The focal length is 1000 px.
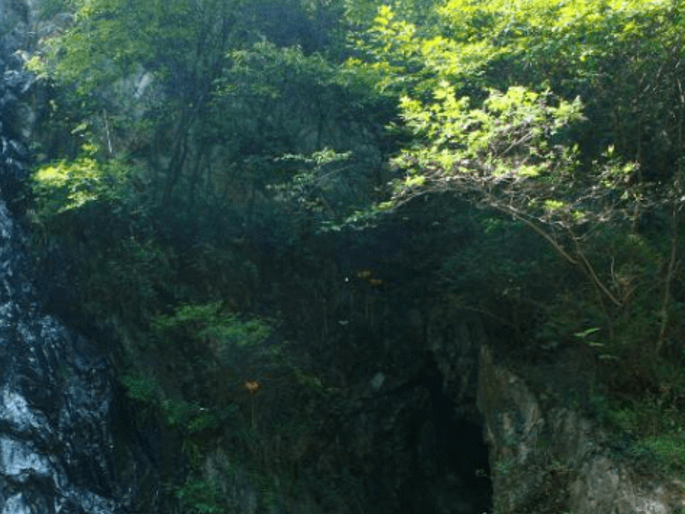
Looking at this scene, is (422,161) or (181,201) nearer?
(422,161)

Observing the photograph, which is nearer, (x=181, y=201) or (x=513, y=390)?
(x=513, y=390)

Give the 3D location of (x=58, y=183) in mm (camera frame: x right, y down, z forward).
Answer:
(-4751, -1245, 16380)

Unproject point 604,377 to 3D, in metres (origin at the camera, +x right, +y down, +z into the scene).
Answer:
(3.47, 1.63, 13.94)

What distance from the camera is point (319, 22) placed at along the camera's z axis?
18386 millimetres

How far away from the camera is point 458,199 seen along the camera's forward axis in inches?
628

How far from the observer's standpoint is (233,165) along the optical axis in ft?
58.5

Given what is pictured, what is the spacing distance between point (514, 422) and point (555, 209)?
3218 mm

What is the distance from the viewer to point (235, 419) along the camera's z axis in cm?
1609

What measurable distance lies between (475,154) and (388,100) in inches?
192

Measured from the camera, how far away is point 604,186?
1302 centimetres

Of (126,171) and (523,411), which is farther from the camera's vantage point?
(126,171)

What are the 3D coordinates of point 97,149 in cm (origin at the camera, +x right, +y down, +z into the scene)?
(-438, -192, 1760)

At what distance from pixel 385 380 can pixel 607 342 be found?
436 cm

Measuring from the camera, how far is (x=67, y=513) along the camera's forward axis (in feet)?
45.6

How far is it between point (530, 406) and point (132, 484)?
598 centimetres

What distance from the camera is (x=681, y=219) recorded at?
15.0 meters

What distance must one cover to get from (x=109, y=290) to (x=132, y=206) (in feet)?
4.96

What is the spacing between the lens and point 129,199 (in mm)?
16759

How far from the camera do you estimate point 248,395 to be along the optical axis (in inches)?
643

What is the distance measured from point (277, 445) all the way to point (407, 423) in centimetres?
228
